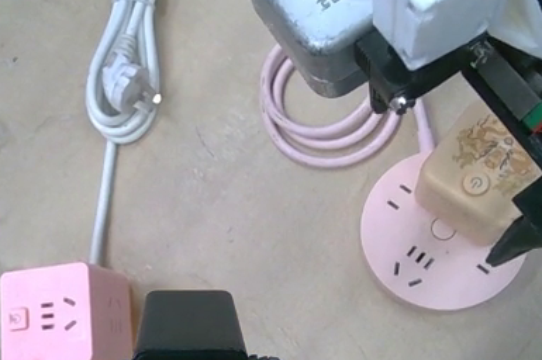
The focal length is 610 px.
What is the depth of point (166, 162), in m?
0.45
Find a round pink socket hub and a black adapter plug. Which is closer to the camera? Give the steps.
Round pink socket hub: pixel (431, 267), depth ≈ 37.0 cm
Black adapter plug: pixel (190, 355), depth ≈ 12.8 cm
Compare the depths: 12.8 < 37.0
Closer to the camera: black adapter plug
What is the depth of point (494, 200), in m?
0.31
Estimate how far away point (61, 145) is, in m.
0.47
